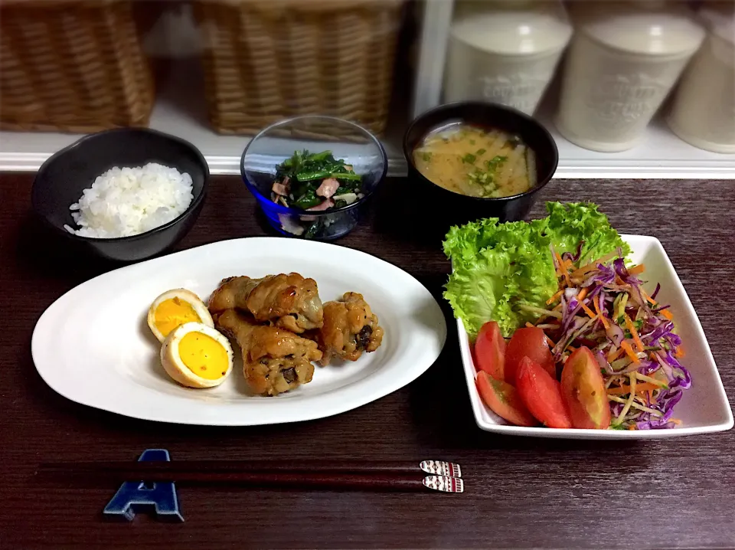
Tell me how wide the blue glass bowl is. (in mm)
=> ~103 millimeters
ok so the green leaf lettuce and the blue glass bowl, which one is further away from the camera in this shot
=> the blue glass bowl
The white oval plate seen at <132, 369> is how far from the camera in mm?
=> ~476 millimeters
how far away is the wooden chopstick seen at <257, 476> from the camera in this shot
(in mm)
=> ~433 millimeters
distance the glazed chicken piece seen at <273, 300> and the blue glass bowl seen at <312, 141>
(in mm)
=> ~159 millimeters
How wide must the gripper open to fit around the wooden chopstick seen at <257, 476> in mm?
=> ~9 millimeters
